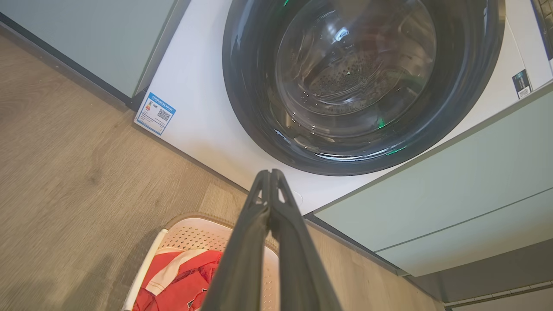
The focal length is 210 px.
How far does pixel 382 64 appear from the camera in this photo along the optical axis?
409mm

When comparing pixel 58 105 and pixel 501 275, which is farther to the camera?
pixel 501 275

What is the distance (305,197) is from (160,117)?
472 millimetres

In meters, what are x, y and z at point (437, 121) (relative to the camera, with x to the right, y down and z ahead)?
(0.332, -0.058, 0.425)

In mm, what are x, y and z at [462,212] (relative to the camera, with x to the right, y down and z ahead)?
(640, 216, 701)

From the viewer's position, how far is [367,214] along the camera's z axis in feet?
2.409

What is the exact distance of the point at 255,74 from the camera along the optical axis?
40.7 cm

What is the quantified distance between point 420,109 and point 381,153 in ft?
0.394

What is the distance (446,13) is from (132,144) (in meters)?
0.704

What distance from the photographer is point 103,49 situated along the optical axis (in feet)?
1.412

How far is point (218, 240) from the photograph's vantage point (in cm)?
45.7

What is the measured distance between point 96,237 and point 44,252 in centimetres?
7.6

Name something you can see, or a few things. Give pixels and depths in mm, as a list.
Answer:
- basket (189, 231): 426 mm

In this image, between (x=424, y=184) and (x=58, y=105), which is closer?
(x=58, y=105)

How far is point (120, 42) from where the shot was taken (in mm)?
418

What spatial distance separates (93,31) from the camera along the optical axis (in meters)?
0.406

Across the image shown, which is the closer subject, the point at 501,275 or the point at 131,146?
the point at 131,146

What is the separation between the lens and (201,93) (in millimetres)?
462
